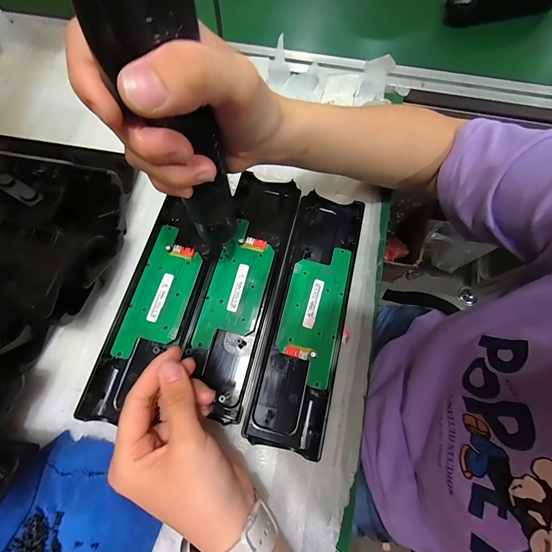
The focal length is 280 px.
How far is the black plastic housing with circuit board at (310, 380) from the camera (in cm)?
27.8
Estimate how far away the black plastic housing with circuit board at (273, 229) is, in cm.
28.7
